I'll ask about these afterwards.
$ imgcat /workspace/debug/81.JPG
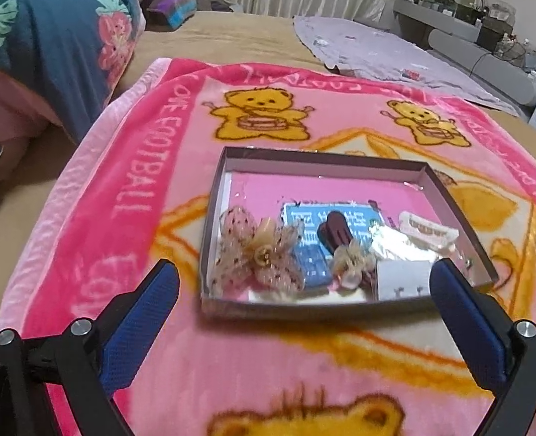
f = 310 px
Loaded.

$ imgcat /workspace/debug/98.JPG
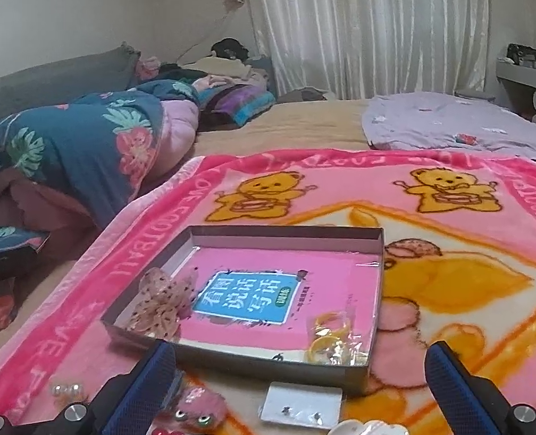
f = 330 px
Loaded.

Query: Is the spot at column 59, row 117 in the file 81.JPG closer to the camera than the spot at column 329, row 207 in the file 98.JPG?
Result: Yep.
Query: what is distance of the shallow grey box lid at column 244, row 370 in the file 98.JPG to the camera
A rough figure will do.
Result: 27cm.
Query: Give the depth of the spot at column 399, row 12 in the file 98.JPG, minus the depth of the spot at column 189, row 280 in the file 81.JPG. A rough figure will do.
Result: 184cm.
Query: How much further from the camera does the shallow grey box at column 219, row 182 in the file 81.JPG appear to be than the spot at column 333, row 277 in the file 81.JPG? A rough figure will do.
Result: 6cm.
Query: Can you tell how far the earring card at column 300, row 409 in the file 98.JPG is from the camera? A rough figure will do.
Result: 23cm.
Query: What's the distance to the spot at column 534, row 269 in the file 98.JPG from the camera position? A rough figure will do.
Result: 32cm.
